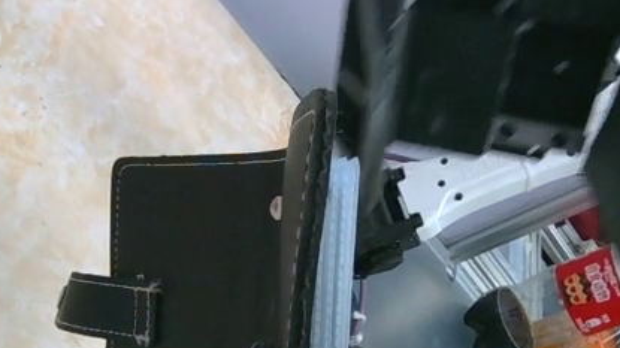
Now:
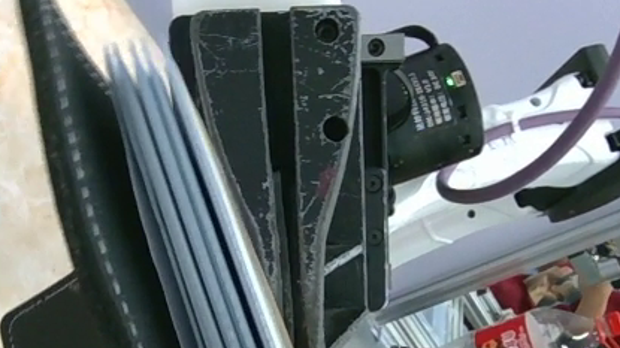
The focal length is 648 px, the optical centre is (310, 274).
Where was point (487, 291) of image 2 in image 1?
[566, 223]
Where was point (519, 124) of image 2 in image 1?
hidden
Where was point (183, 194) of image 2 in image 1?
moved
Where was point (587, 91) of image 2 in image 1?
out of view
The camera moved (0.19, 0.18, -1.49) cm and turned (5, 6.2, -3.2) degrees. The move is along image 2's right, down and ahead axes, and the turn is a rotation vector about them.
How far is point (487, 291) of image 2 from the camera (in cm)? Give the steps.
Same point in image 1: (566, 223)
Lens distortion: small
With the camera's turn undone = (566, 223) rotated by (-5, -6.2, 3.2) degrees = (488, 292)
Parallax in x = 488 − 487 = 1 px, too small to triangulate
Estimated depth ≈ 154.0 cm
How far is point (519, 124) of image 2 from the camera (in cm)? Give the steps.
Same point in image 1: hidden, so can't triangulate
Estimated depth ≈ 40.5 cm
